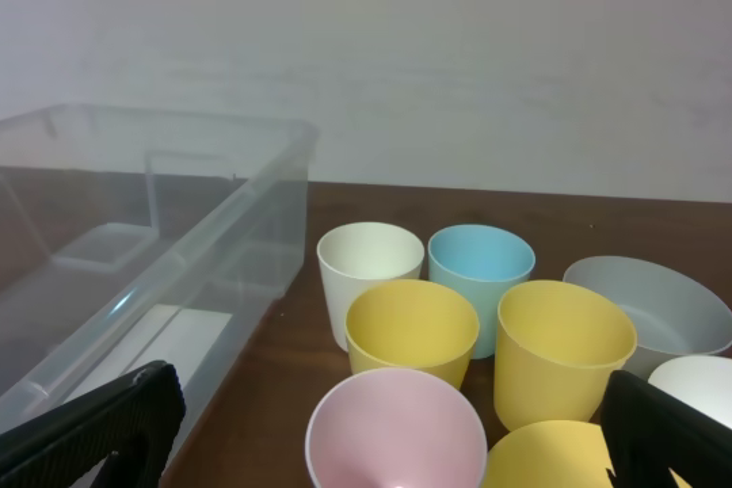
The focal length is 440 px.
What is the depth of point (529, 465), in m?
0.230
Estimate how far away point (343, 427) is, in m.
0.211
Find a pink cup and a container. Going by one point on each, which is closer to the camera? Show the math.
Pink cup: pixel (396, 434), depth ≈ 23.0 cm
Container: pixel (132, 208), depth ≈ 46.6 cm
Compare the depths: 23.0 < 46.6
Closer to the camera: pink cup
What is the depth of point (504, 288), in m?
0.285
